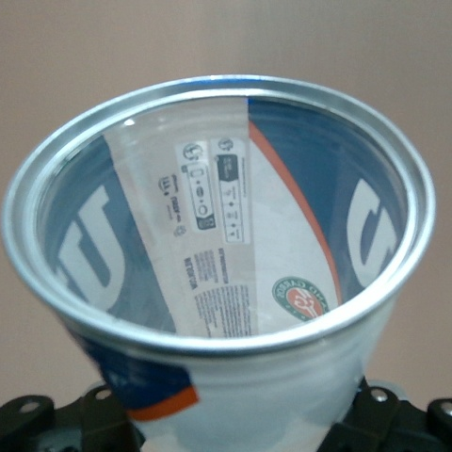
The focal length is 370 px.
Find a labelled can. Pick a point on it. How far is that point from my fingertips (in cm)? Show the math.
Where the fingertips would meet: pixel (251, 368), depth ≈ 16.4 cm
Labelled can: pixel (221, 231), depth ≈ 16.5 cm
Forward = object depth − fingertip depth = 16.5 − 16.4 = 0.1 cm
Right of the fingertips ≈ -1.3 cm
Down from the fingertips ≈ -6.2 cm
Distance = √(forward² + right² + down²) = √(0.1² + (-1.3)² + (-6.2)²) = 6.3 cm
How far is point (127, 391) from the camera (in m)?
0.08
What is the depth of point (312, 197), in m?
0.15
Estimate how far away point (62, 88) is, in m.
0.25
